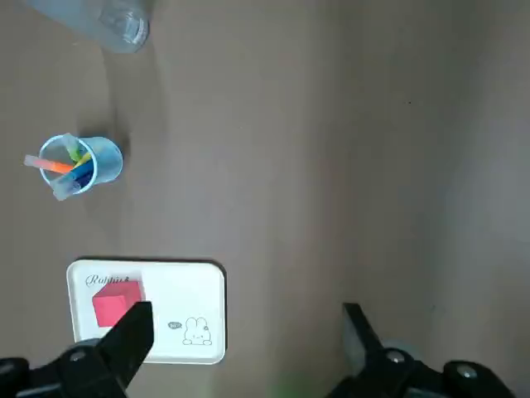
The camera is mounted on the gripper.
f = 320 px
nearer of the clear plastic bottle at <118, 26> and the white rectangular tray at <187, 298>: The clear plastic bottle
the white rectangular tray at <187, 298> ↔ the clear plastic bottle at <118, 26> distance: 47.9 centimetres
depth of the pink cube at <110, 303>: 56.7 centimetres
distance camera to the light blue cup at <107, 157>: 52.7 centimetres
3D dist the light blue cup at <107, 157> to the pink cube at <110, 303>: 25.7 centimetres
